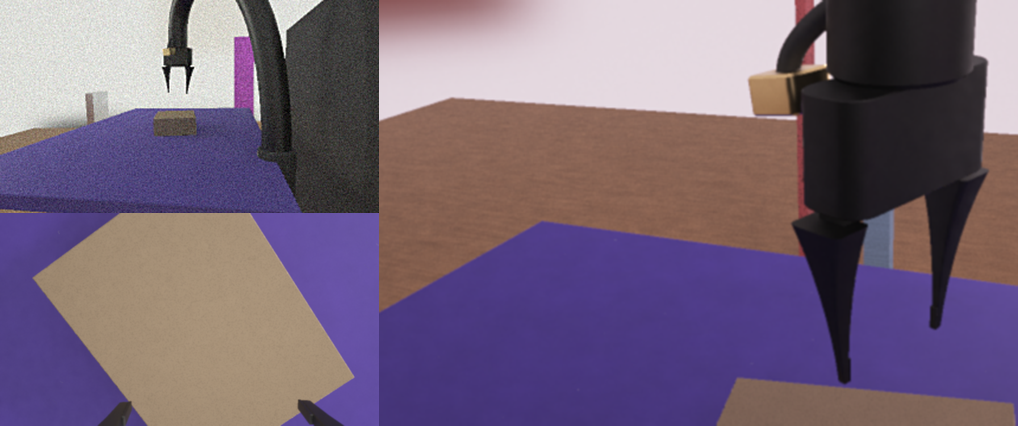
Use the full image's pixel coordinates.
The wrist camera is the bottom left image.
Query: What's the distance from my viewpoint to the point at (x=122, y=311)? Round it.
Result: 8 inches
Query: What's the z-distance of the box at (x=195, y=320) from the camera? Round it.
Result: 8 inches
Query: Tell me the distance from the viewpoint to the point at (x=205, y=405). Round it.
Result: 9 inches
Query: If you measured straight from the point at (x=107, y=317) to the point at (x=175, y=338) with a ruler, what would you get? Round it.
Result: 2 inches
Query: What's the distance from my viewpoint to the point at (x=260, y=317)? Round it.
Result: 8 inches
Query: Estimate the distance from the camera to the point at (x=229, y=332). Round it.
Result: 8 inches
